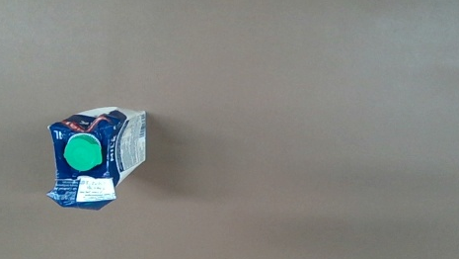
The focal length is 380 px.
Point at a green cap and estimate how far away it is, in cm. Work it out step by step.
Position in the image: (84, 154)
Opposite edges: (64, 152), (101, 152)
Span in the image = 101 − 64 = 37 px
Physical span ≈ 3.2 cm
Distance from the camera = focal length × physical span ÷ span in the image = 380 × 3.2 ÷ 37 = 32.9 cm
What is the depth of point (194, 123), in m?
0.531
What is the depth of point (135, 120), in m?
0.466
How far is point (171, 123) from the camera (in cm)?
53.1
